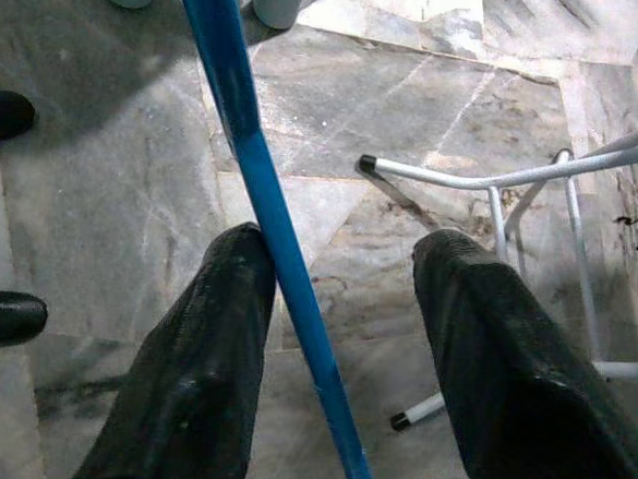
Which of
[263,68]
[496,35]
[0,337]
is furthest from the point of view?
[496,35]

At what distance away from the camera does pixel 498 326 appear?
0.209 ft

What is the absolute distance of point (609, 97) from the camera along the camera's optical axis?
4.028ft

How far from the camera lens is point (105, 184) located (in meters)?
0.680

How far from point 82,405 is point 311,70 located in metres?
0.690

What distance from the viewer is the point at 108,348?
0.652 m

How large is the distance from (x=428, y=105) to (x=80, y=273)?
74.8cm

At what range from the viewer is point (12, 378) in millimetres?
603

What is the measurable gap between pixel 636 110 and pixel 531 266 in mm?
643

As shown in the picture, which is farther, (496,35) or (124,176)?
(496,35)

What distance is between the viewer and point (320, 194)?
2.705 ft

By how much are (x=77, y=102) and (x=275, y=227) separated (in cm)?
72.9

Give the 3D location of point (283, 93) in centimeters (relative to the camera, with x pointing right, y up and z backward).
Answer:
(-6.8, 27.3, -82.4)

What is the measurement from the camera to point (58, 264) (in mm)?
641

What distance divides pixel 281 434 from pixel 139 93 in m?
0.613

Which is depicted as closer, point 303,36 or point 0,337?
point 0,337

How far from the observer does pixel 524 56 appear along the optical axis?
1.110m

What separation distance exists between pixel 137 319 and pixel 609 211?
1146 mm

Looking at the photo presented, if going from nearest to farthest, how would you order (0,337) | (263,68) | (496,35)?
(0,337), (263,68), (496,35)

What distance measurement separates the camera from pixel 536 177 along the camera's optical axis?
0.753 metres

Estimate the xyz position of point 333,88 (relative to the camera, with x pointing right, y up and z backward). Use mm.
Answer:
(27, 295, -869)

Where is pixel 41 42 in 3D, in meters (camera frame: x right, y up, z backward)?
(-0.428, 0.305, -0.673)
